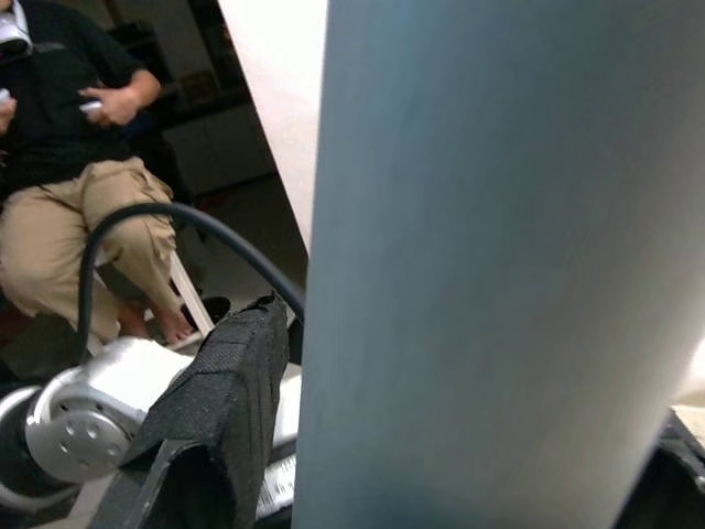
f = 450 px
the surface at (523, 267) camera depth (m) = 0.051
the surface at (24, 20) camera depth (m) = 1.071
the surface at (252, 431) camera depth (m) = 0.073
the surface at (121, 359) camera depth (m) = 0.247
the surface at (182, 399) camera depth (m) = 0.067
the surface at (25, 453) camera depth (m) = 0.247
